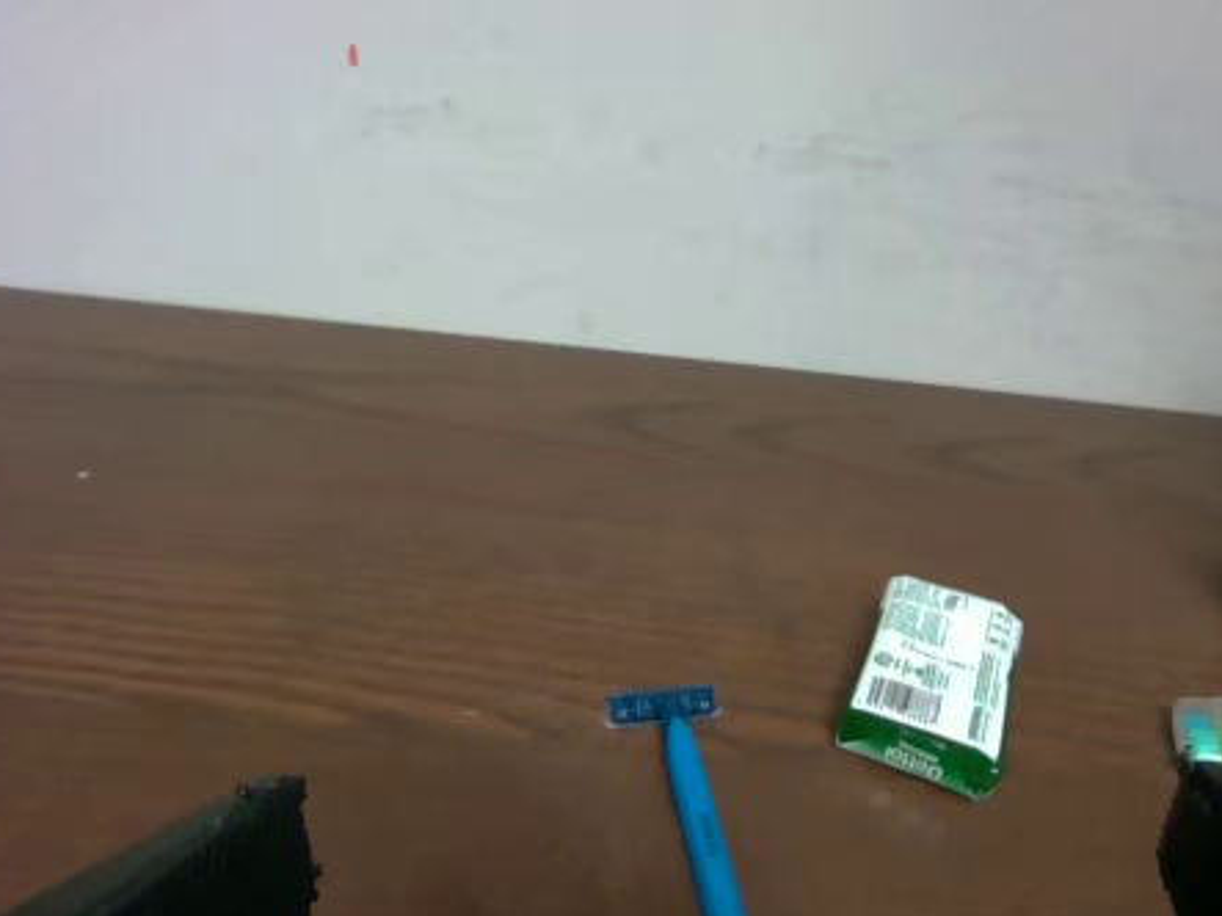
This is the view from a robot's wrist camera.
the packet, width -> The packet measures 0.054 m across.
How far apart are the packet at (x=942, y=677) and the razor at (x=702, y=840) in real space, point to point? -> The 3D distance between the packet and the razor comes to 0.110 m.
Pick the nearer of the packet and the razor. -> The packet and the razor differ in depth, and the closer of them is the razor.
